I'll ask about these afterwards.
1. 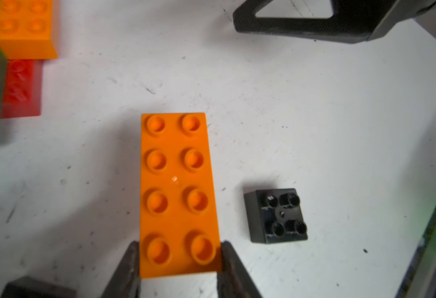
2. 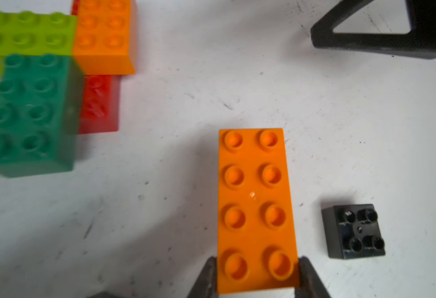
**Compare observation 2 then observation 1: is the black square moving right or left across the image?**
left

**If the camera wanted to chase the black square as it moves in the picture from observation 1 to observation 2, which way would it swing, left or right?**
right

